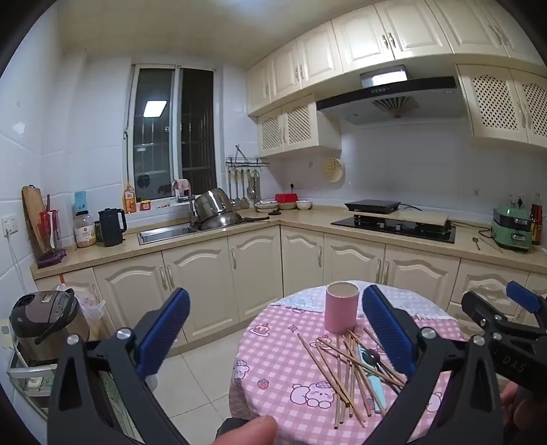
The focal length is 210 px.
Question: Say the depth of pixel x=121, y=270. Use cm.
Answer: 89.7 centimeters

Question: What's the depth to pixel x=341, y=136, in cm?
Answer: 162.7 centimeters

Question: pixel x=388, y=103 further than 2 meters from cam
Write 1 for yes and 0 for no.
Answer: 0

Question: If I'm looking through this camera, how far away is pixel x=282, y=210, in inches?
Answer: 80.6 inches

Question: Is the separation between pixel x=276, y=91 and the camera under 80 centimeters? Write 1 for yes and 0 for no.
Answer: 0

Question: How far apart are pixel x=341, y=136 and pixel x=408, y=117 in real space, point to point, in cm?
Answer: 62.7 centimeters

